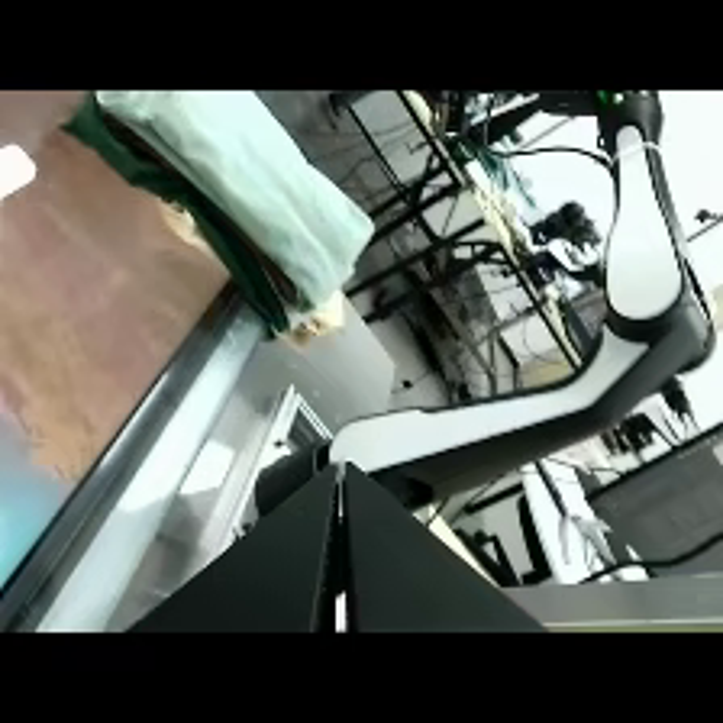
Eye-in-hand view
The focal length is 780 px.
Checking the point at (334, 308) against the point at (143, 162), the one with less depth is the point at (143, 162).
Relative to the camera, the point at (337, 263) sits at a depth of 96 cm.
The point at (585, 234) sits 273 cm from the camera.
